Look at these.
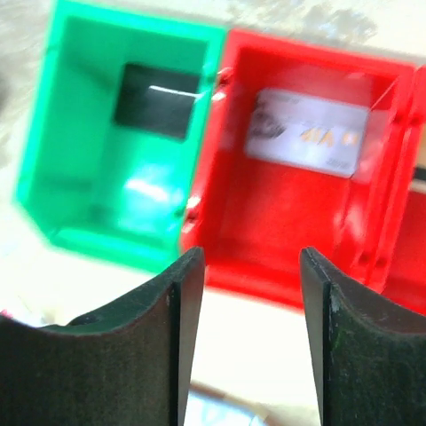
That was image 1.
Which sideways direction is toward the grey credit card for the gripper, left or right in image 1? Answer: right
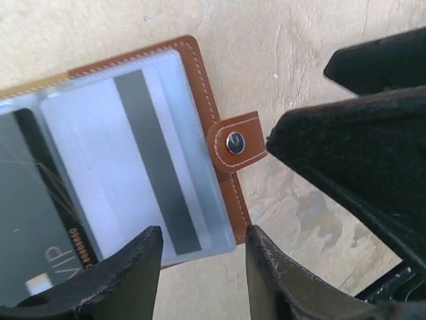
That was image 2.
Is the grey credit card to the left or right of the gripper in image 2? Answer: left
